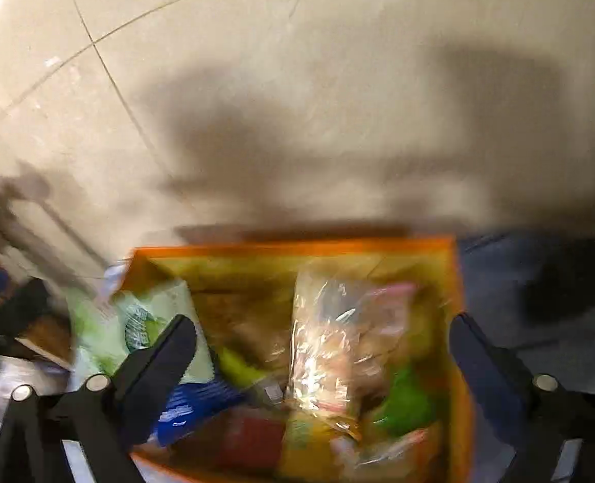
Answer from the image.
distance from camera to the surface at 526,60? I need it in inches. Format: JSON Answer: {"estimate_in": 6.5}
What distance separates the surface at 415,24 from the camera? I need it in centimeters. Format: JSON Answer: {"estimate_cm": 16.2}
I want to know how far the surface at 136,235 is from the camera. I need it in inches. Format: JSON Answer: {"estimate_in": 15.3}
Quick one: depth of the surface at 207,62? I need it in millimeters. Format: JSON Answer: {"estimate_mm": 197}
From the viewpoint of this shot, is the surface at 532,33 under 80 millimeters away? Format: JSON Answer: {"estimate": false}
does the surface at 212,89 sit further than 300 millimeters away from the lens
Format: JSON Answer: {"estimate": false}
